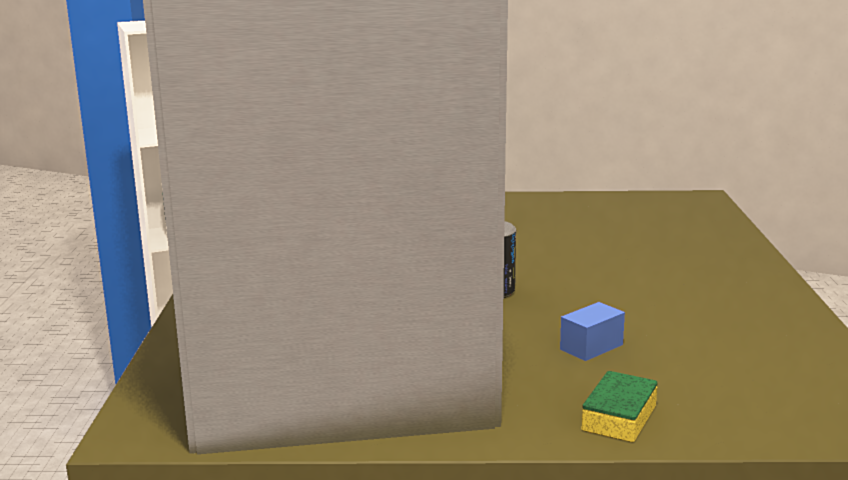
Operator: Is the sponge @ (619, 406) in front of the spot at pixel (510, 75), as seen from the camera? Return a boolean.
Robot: True
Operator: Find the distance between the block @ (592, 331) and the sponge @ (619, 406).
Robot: About 0.20 m
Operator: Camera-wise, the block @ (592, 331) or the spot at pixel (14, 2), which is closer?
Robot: The block @ (592, 331)
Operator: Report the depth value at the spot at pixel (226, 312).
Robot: About 1.13 m
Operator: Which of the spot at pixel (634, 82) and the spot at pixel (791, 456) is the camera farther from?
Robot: The spot at pixel (634, 82)
